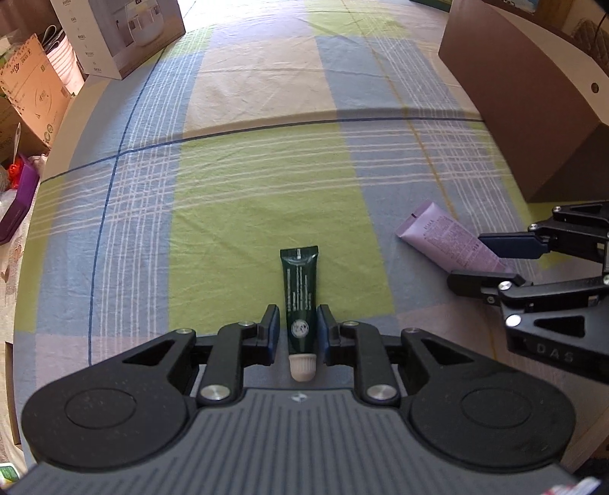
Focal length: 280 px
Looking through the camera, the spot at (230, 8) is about 367 mm away.
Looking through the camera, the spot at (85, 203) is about 213 mm away.
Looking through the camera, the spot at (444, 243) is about 174 mm away.
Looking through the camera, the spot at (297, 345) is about 147 mm away.
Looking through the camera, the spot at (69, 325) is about 166 mm away.
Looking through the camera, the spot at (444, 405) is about 51 mm away.
